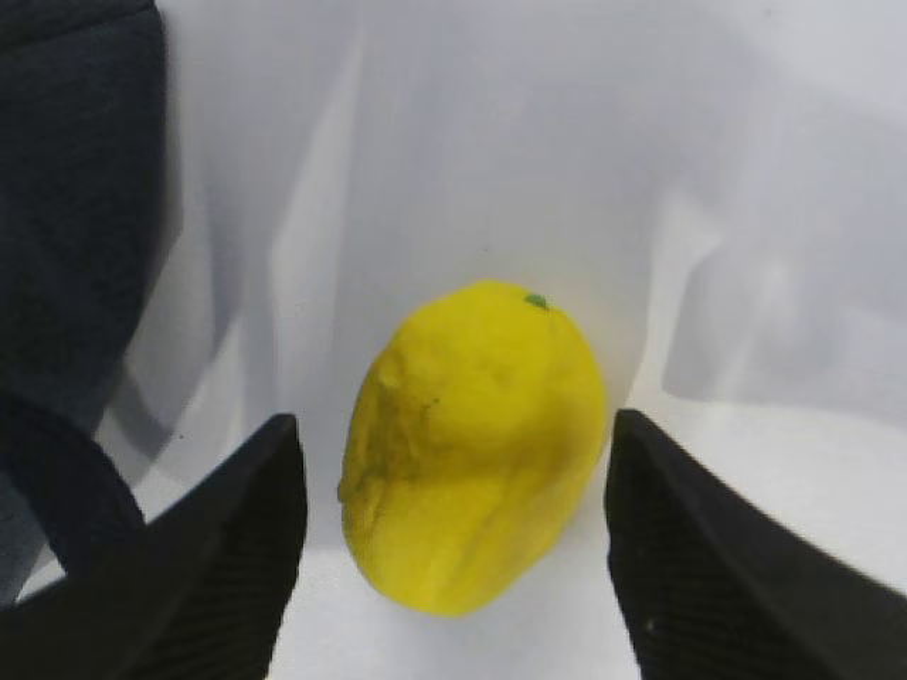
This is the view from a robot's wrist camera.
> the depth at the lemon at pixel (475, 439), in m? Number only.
0.124
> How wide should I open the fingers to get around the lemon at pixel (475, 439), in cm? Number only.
5.0
